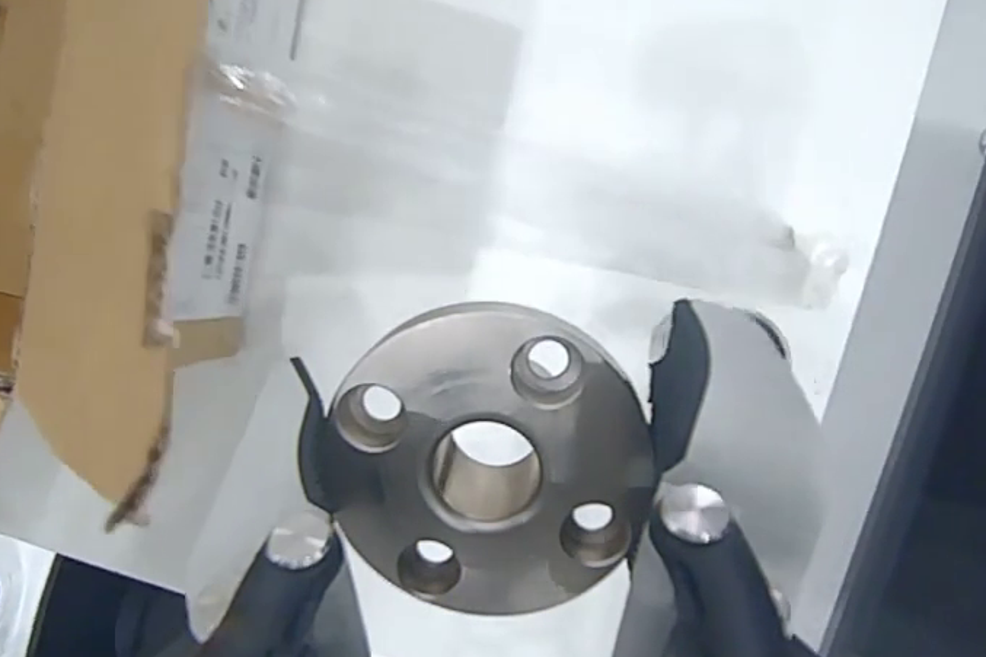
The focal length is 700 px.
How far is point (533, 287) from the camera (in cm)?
36.7
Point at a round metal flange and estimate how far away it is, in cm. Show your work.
Pixel: (498, 498)
Opposite edges: (484, 303), (501, 614)
Span in pixels = sqrt((501 - 484)^2 + (614 - 303)^2) = 311 px
Real span ≈ 5.3 cm
Depth = focal length * real span / span in pixels = 700 * 5.3 / 311 = 11.9 cm
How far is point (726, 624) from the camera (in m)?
0.075
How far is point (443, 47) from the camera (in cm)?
35.8
